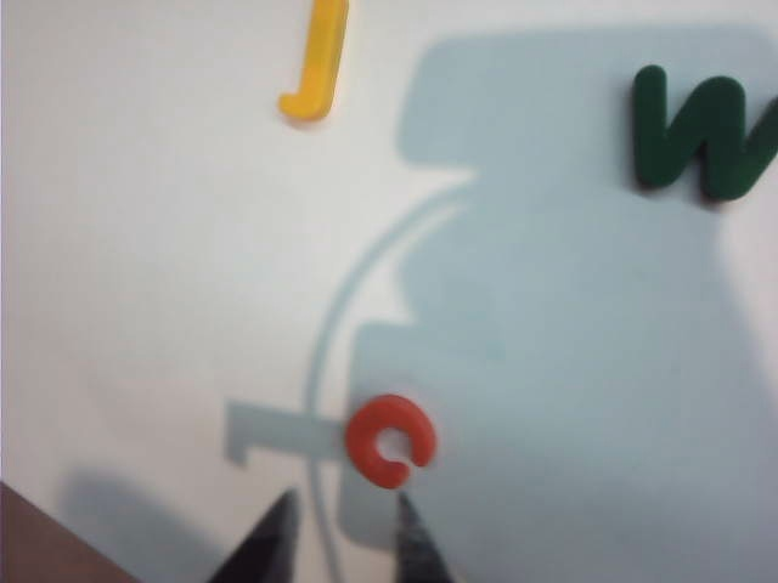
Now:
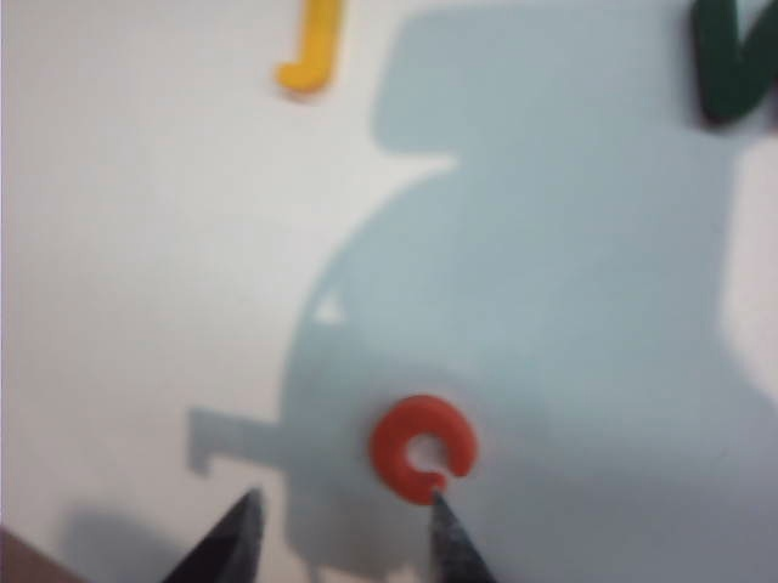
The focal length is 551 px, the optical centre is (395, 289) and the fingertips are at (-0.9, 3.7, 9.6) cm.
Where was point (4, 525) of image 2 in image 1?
[4, 482]
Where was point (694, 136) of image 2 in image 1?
[627, 198]
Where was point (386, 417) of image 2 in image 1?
[361, 411]
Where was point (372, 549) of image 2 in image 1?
[343, 523]
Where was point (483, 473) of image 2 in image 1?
[439, 465]
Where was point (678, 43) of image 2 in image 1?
[620, 117]
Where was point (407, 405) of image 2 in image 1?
[380, 402]
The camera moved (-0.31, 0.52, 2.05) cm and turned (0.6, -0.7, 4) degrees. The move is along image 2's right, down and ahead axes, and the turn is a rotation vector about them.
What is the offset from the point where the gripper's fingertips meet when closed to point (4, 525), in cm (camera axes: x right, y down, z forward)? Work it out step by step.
Same point in image 1: (4, 482)
Lens distortion: small, but the point shifts too little to triangulate reliably
Depth ≈ 18.7 cm
Right of the camera = (x - centre x) · depth / focal length = (4 - 395) · 18.7 / 551 = -13.3 cm
Down from the camera = (y - centre y) · depth / focal length = (525 - 289) · 18.7 / 551 = 8.0 cm
Offset = (right, down, depth) - fingertips = (-13.3, 8.0, 18.7) - (-0.9, 3.7, 9.6) = (-12.4, 4.3, 9.1) cm
Between the fingers? no
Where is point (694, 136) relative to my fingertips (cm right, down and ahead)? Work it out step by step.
Same point in image 1: (627, 198)
Lens distortion: small
With the camera's turn undone = (627, 198) rotated by (-0.6, 0.7, -4) degrees = (628, 187)
Disparity in x = 628 - 694 = -66 px
Pixels from centre = 628 - 395 = 233 px
Depth = (focal length · move right - pixels from centre · move ahead) / disparity = (551 · (-0.31) - 233 · 2.05) / (-66) = (-170.81 - 477.65) / (-66) = -648.46 / (-66) = 9.8 cm
Right of the camera = (x - centre x) · depth / focal length = (694 - 395) · 9.8 / 551 = 5.3 cm
Down from the camera = (y - centre y) · depth / focal length = (136 - 289) · 9.8 / 551 = -2.7 cm
Offset = (right, down, depth) - fingertips = (5.3, -2.7, 9.8) - (-0.9, 3.7, 9.6) = (6.2, -6.4, 0.2) cm
Between the fingers? no
